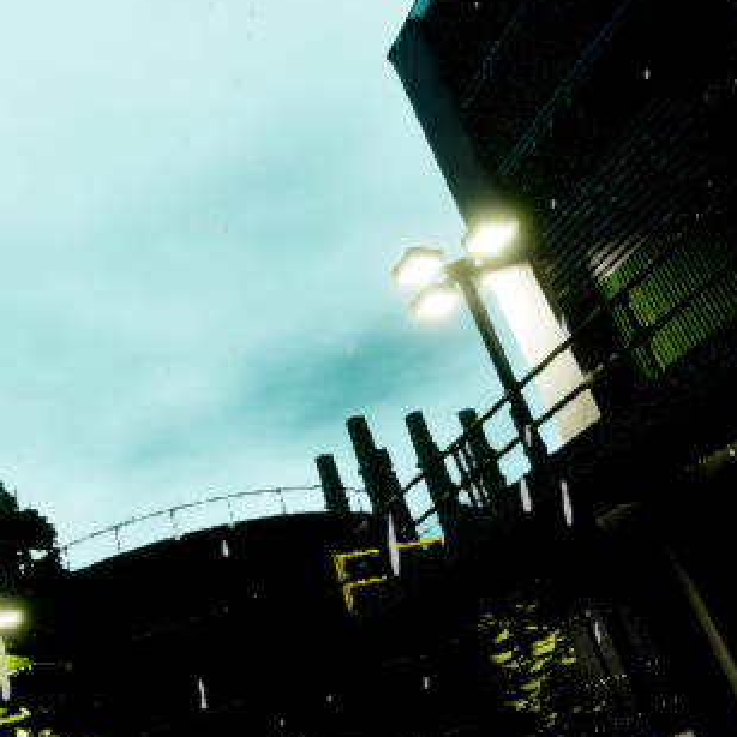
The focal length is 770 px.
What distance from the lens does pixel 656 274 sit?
10523mm

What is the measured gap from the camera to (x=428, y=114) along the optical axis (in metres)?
14.6

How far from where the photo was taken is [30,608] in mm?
24139

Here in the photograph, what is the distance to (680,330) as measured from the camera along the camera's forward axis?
10.2 meters

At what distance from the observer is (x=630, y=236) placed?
1090 centimetres

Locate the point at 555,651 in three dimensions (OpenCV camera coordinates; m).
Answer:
(8.99, 13.62, 35.99)

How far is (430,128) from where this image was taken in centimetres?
1457

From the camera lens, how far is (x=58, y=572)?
24196mm

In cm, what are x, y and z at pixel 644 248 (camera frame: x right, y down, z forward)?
(384, -164, 1069)

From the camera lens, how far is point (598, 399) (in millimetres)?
11220

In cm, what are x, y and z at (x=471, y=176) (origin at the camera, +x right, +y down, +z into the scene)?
(181, -332, 1357)

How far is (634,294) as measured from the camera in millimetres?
10843
